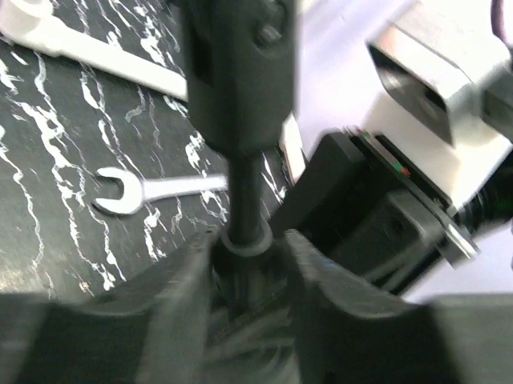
Input: Suppose this photo were printed on window glass so it reads correctly from indoors. Seen from outdoors, is the white pipe at (26, 23) to the left or right of the silver wrench at (143, 191)?
Output: right
Input: Suppose each object is pasted where the other one was. Is the white pipe at (26, 23) now to the left or right of the silver wrench at (143, 191)?
Output: right
